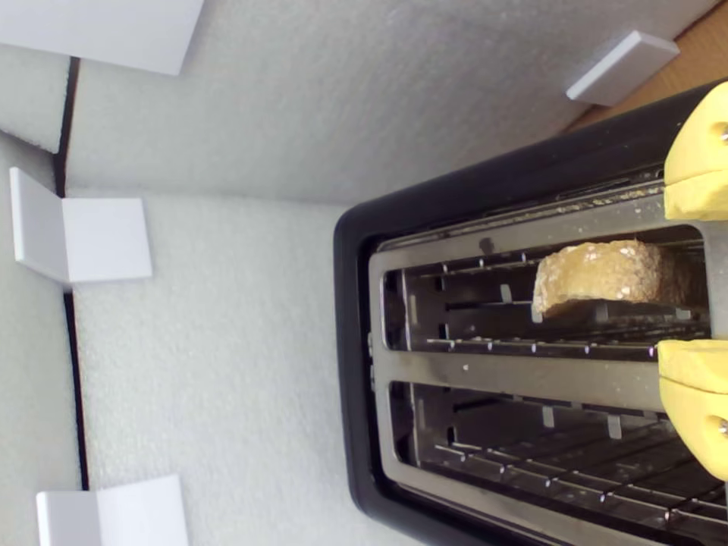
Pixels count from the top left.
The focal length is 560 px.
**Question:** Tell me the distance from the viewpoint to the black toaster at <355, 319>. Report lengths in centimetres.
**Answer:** 40.9 centimetres.

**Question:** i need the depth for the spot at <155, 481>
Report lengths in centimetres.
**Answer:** About 39.7 centimetres from the camera.

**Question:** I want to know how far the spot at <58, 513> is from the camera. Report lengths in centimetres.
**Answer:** Estimated at 34.2 centimetres.

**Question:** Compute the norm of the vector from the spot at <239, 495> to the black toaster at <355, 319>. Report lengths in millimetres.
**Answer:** I'd say 159 millimetres.

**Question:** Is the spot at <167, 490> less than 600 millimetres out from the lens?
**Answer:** yes

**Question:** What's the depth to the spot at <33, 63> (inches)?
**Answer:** About 14.9 inches.

